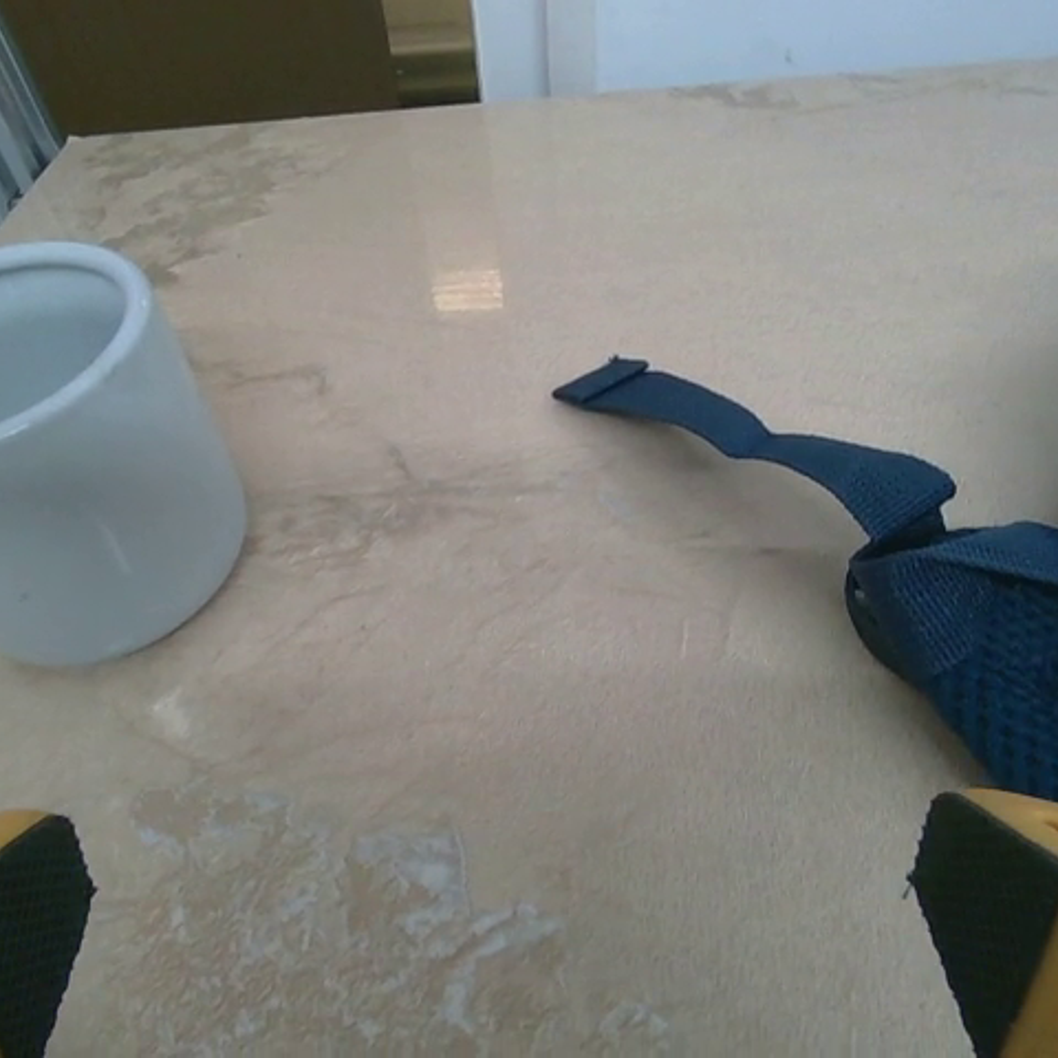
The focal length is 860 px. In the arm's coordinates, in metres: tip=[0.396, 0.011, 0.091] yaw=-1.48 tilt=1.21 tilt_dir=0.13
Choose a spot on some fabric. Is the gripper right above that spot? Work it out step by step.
Fabric: at (1050, 640)
Going straight down, the gripper lands at: (531, 1017)
Offset right in the picture ≈ 0.101 m
Offset up in the picture ≈ 0.056 m
Picture right, in the arm's axes = (cos(yaw), sin(yaw)) = (cos(-1.48), sin(-1.48)) = (0.091, -0.996)
Picture up, in the arm's axes = (-sin(yaw), cos(yaw)) = (0.996, 0.091)
Move = offset right · picture right + offset up · picture up = 0.101 · (0.091, -0.996) + 0.056 · (0.996, 0.091) = (0.065, -0.096) m
Target = tip + move = (0.396, 0.011) + (0.065, -0.096) = (0.461, -0.085) m
Distance to move = √(0.065² + (-0.096)²) = 0.116 m
Lined up (within 0.02 m)? 0.116 ≥ 0.02, so no
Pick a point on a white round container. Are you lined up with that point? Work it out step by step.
White round container: at (20, 362)
Going straight down, the gripper lands at: (531, 1017)
Offset right in the picture ≈ -0.114 m
Offset up in the picture ≈ 0.127 m
Picture right, in the arm's axes = (cos(yaw), sin(yaw)) = (cos(-1.48), sin(-1.48)) = (0.091, -0.996)
Picture up, in the arm's axes = (-sin(yaw), cos(yaw)) = (0.996, 0.091)
Move = offset right · picture right + offset up · picture up = -0.114 · (0.091, -0.996) + 0.127 · (0.996, 0.091) = (0.116, 0.125) m
Target = tip + move = (0.396, 0.011) + (0.116, 0.125) = (0.512, 0.136) m
Distance to move = √(0.116² + 0.125²) = 0.171 m
Lined up (within 0.02 m)? 0.171 ≥ 0.02, so no
